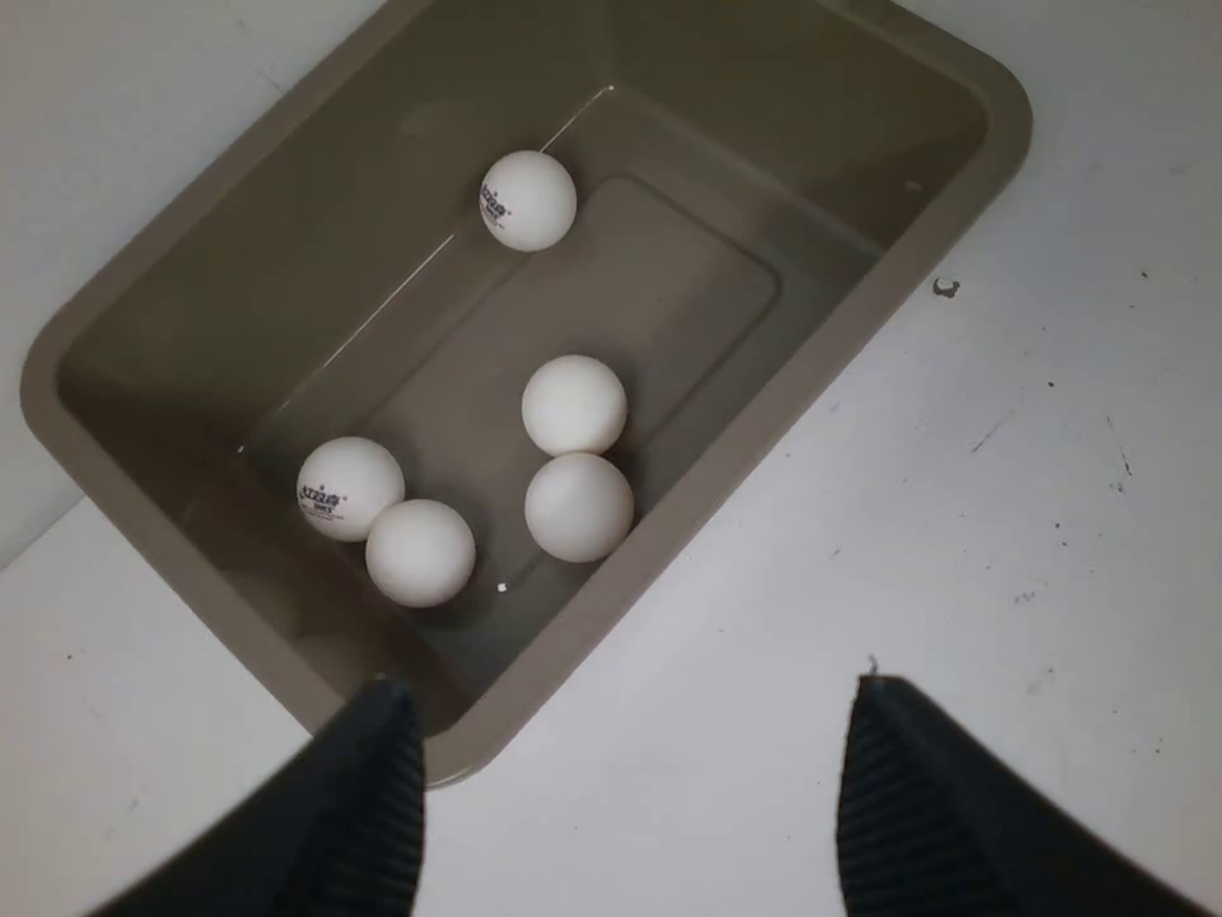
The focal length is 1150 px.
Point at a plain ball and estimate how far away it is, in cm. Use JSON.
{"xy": [574, 399], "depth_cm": 42.4}
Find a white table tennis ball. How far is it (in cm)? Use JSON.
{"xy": [528, 192], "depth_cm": 45.8}
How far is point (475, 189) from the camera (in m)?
0.493
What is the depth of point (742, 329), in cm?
47.1
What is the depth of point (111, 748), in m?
0.453
